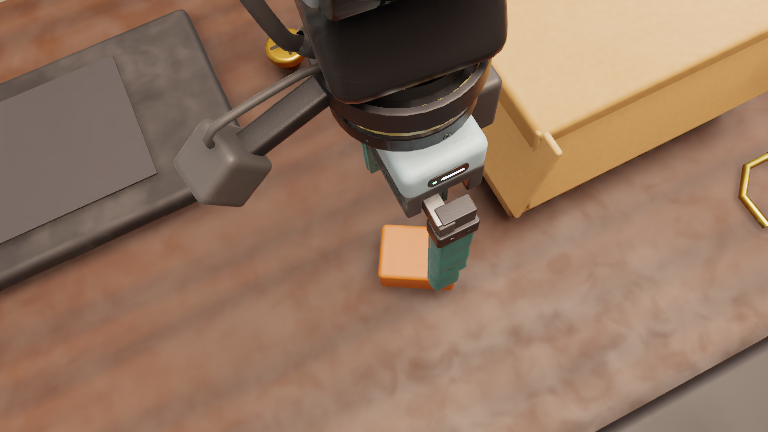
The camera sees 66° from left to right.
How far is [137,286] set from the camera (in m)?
0.496

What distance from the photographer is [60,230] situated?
49.5 cm

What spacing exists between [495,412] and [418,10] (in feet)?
1.120

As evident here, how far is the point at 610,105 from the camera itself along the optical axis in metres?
0.374

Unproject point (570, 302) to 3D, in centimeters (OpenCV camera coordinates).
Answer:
(14.8, 6.9, 46.8)

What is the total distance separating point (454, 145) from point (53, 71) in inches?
18.99

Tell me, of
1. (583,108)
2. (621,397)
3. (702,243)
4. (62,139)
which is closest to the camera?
(583,108)

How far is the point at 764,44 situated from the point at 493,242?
0.776ft

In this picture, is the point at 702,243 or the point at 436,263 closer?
the point at 436,263

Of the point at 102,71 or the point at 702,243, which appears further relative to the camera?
the point at 102,71

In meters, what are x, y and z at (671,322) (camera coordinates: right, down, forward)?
(0.223, 0.083, 0.458)

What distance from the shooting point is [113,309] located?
489 millimetres

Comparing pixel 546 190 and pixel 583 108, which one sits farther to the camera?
pixel 546 190

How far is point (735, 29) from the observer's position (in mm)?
387

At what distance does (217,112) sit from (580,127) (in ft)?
1.037

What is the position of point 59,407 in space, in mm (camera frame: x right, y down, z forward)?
(-254, 150, 462)

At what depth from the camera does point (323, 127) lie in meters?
0.543

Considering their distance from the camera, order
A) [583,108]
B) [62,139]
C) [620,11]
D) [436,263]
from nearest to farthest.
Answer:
[436,263], [583,108], [620,11], [62,139]

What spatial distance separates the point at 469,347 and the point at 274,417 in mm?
159

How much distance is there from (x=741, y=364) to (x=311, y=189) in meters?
0.360

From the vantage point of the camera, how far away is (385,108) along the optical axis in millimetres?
205

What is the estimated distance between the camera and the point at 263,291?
1.598 feet

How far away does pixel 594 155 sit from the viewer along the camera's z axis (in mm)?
421
